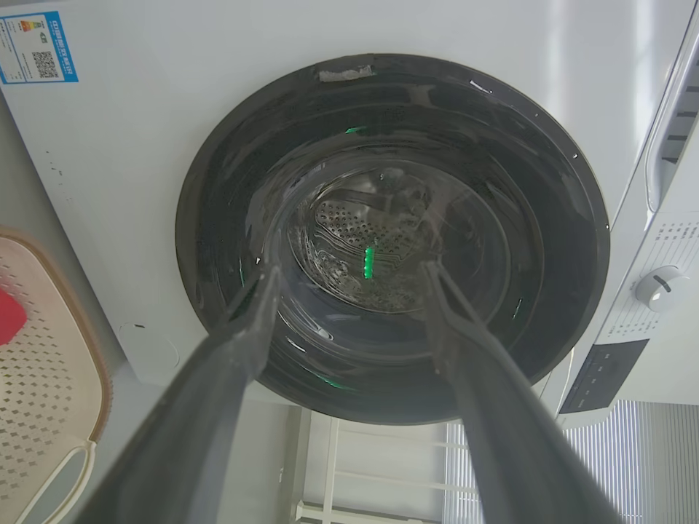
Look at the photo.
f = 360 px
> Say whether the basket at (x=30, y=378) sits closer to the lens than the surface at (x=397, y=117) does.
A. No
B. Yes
A
